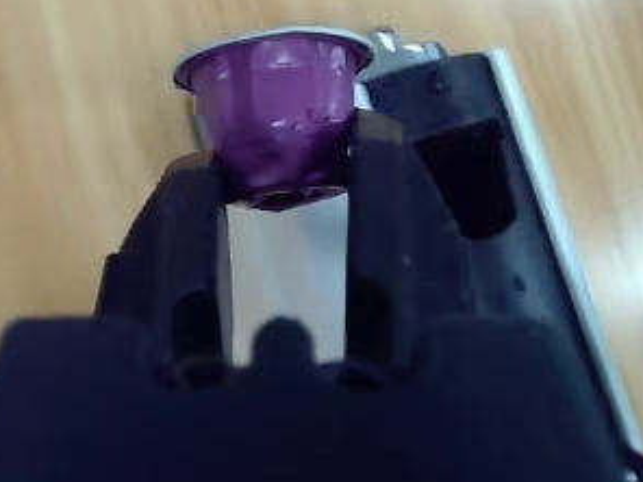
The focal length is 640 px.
- Report the depth value at the purple pod at pixel x=272, y=103.
- 112 millimetres
- So how far is the purple pod at pixel x=272, y=103 from the spot at pixel x=31, y=287?
- 298 millimetres
- Find the distance between the spot at pixel x=187, y=42 and the camera.
- 400 millimetres
- Which one's nearer, the spot at pixel x=613, y=103 or the spot at pixel x=33, y=161?
- the spot at pixel x=33, y=161
- Depth check: which is nearer the camera, the spot at pixel x=641, y=359 or the spot at pixel x=87, y=127?
- the spot at pixel x=87, y=127
- Tell me if the spot at pixel x=31, y=287 is farther away than the spot at pixel x=518, y=289.
- yep
- What distance is there between the spot at pixel x=187, y=42 and the spot at pixel x=33, y=161?
- 121 millimetres
- How far are the spot at pixel x=613, y=103 and the spot at pixel x=641, y=359 from each other?
- 192 millimetres
